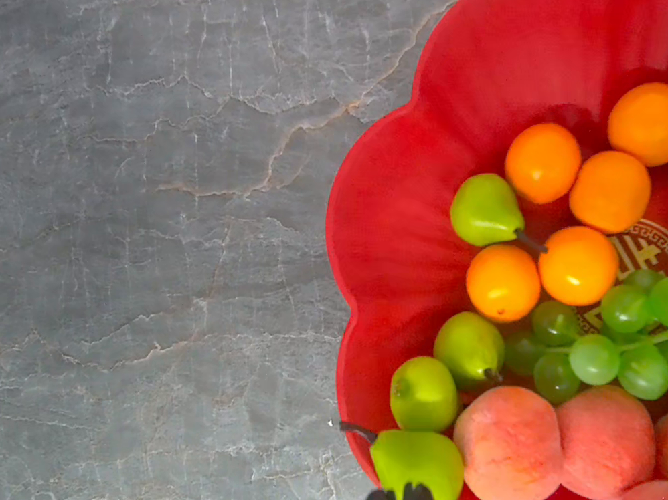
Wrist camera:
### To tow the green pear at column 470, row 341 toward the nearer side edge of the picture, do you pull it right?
yes

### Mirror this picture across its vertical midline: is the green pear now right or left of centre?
left

